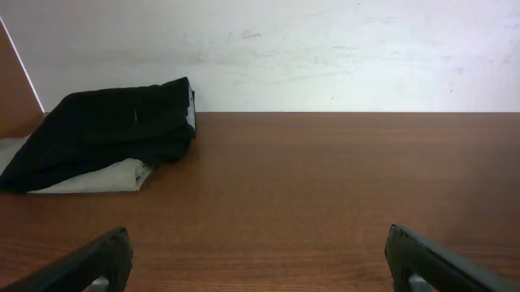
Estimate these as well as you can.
<question>The long dark grey garment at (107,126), relative to the gripper: left side or right side?</question>
<answer>Left.</answer>
